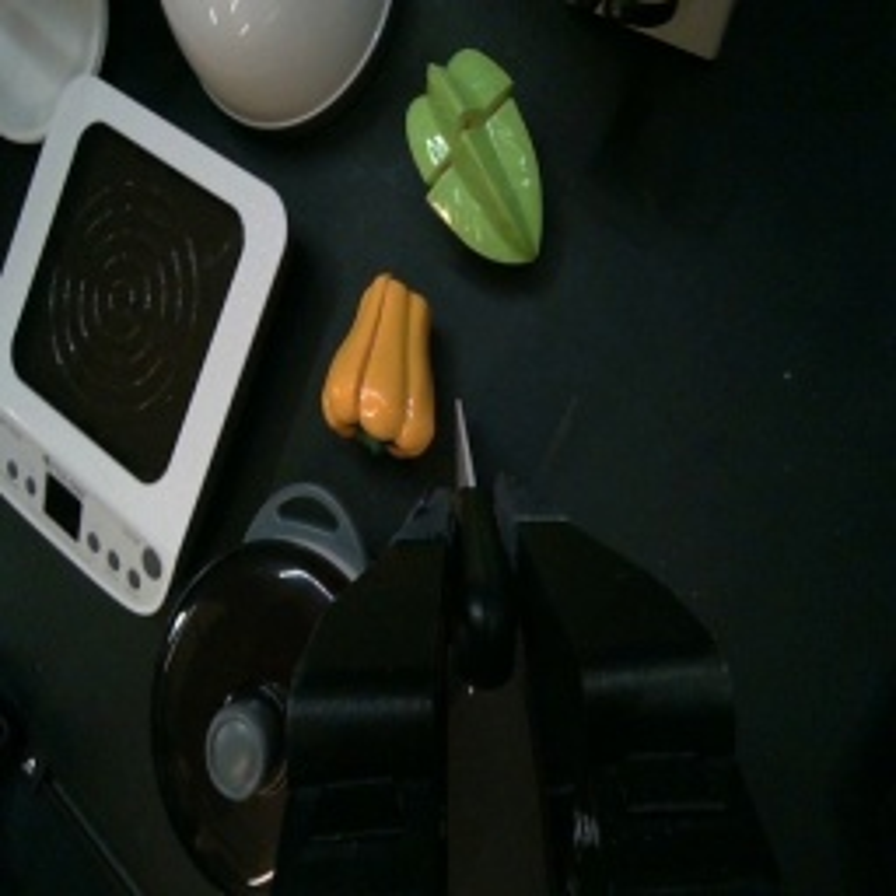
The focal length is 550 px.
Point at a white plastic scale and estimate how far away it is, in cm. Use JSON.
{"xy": [141, 267], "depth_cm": 27.3}
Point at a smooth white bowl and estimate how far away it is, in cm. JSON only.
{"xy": [274, 43], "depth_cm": 25.2}
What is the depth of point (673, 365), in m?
0.239
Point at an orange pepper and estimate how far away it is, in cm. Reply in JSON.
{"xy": [386, 365], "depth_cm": 23.1}
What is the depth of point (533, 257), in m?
0.241
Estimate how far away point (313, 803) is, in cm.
6.9
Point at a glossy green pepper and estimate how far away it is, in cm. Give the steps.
Location: (481, 159)
Opposite edges: (426, 179), (529, 145)
Size in the image = sqrt((529 - 426)^2 + (179 - 145)^2) = 108 px
Actual size: about 4.5 cm
Depth = focal length * actual size / size in the image = 550 * 4.5 / 108 = 22.9 cm
